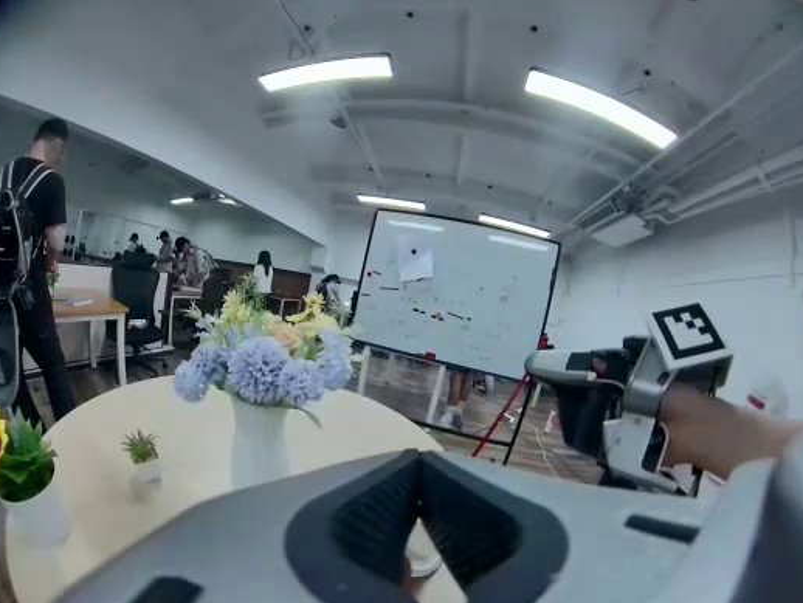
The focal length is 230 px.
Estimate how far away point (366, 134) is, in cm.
263.3
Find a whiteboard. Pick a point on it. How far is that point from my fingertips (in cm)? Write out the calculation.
Where the fingertips would meet: at (437, 441), depth ≈ 11.0 cm
Whiteboard: at (458, 296), depth ≈ 135.7 cm
Ahead = object depth − fingertip depth = 135.7 − 11.0 = 124.7 cm
Right of the fingertips ≈ 21.1 cm
Down from the fingertips ≈ -27.7 cm
Total distance = √(ahead² + right² + down²) = √(124.7² + 21.1² + (-27.7)²) = 129.5 cm
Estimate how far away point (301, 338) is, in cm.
22.6
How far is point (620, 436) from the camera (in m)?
0.135
